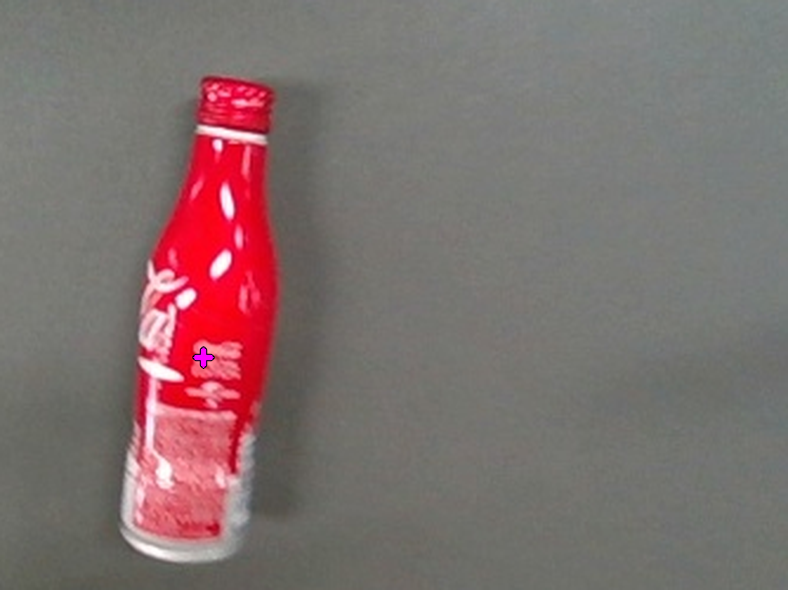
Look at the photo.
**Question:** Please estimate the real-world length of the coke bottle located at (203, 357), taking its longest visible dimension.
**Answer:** 18.4 centimeters.

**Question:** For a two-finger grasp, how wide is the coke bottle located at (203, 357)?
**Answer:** 5.1 centimeters.

